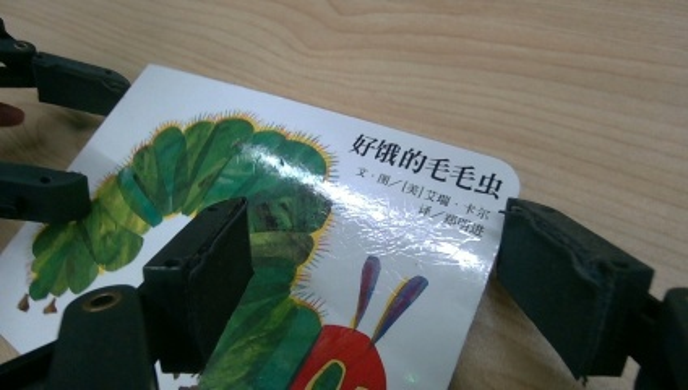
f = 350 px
* **the spot at pixel (215, 70) depth estimate (cm):** 18.3
* **depth excess of the spot at pixel (333, 177) over the spot at pixel (391, 277) (cm):** 2.6
* **the spot at pixel (262, 364)/the spot at pixel (187, 143) farther from lens:** spot at pixel (187, 143)
* **the spot at pixel (275, 259)-to-spot at pixel (158, 64) depth gap (cm):** 10.0
